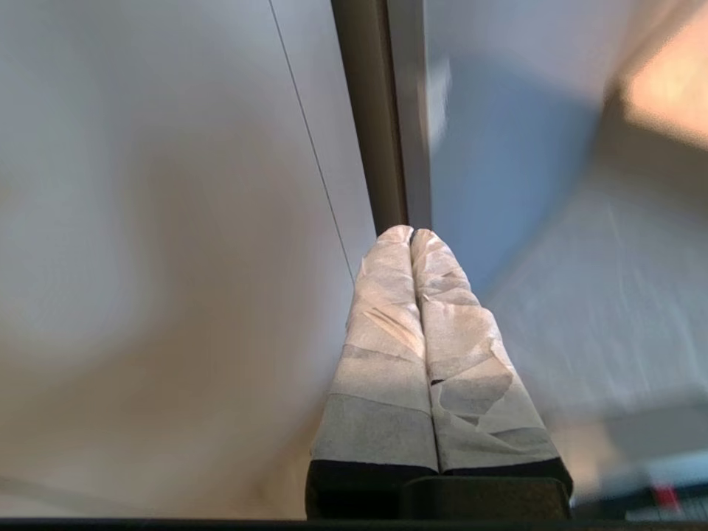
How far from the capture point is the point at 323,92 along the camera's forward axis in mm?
520

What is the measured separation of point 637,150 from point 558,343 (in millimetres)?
600

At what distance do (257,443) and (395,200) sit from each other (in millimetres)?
479

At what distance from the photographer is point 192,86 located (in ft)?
1.303

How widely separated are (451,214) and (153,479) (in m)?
0.557

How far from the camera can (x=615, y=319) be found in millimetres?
1018

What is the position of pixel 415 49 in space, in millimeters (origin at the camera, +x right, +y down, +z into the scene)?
(60, -215, 485)

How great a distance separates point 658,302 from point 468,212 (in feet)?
1.782

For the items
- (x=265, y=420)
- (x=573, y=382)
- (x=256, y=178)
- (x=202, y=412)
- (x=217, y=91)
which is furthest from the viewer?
(x=573, y=382)

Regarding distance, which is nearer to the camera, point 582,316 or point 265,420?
point 265,420

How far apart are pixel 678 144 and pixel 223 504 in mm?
1349

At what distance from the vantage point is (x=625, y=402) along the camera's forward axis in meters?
0.927

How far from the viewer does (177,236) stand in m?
0.465

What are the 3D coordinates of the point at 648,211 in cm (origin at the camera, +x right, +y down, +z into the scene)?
(70.2, -13.0, 114.5)

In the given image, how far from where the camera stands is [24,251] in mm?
359

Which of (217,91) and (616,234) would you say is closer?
(217,91)

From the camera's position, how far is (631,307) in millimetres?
1026

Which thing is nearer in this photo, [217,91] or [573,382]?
[217,91]

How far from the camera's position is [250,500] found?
0.918 metres

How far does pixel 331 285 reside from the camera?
74.8 centimetres

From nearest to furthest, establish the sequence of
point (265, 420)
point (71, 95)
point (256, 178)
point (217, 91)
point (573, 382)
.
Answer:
point (71, 95) < point (217, 91) < point (256, 178) < point (265, 420) < point (573, 382)

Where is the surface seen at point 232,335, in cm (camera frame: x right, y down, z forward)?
(-15.4, 8.7, 61.6)

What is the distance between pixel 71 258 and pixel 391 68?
37.3 cm
